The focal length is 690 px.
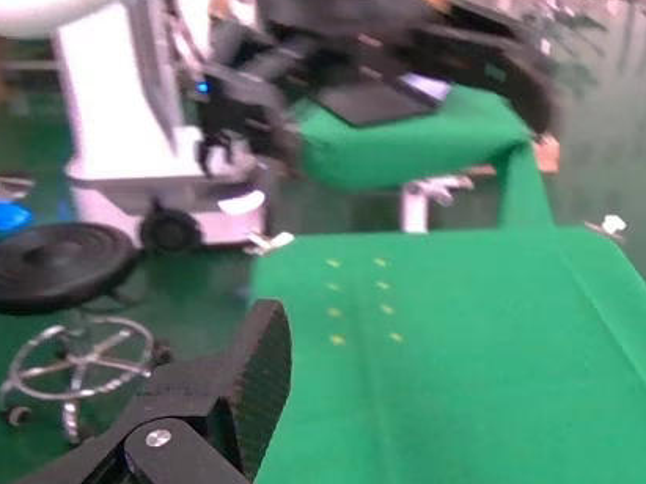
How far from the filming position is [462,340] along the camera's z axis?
2.719 feet

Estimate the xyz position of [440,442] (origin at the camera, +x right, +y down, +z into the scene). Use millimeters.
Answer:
(121, 207, 690)

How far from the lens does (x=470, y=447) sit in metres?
0.680

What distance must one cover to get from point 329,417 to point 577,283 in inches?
15.55

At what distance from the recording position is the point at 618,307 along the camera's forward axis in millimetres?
840

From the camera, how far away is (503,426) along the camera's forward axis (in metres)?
0.696

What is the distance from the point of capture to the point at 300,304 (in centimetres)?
93.8

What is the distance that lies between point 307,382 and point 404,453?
0.159 metres

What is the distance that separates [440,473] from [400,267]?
0.382 meters

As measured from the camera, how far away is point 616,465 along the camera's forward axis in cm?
62.9

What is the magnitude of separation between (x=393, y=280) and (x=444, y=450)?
1.046 ft

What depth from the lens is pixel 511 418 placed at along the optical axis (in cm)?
70.3

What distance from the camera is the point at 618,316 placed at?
0.827m

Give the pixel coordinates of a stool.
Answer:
[52,263]

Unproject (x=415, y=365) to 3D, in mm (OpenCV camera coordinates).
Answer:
(110, 146, 798)
